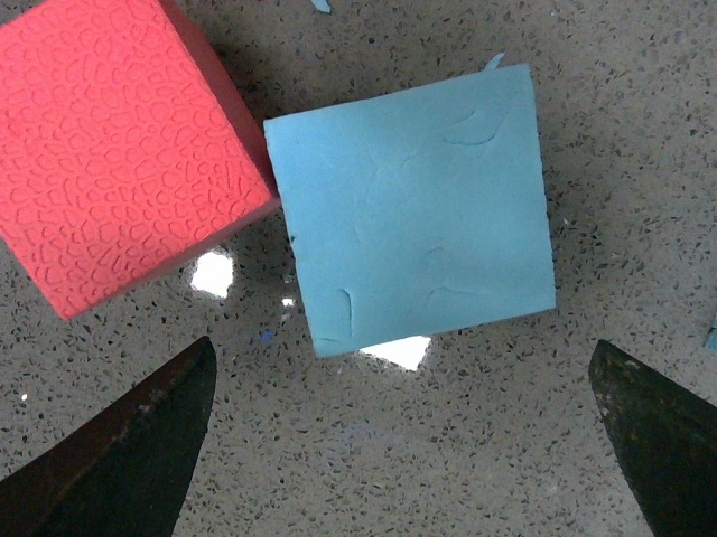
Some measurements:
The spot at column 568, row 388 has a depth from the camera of 17.9 cm.
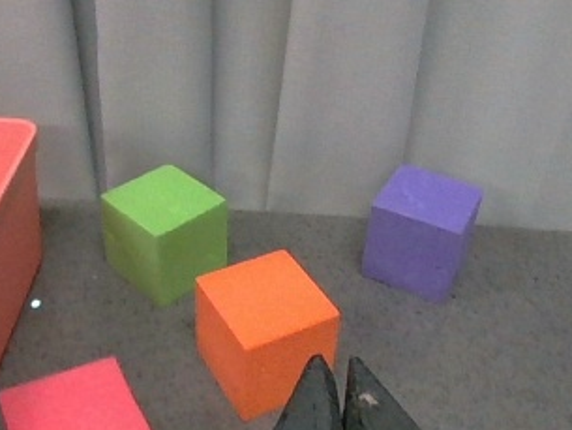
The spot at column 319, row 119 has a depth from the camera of 55.4 cm.
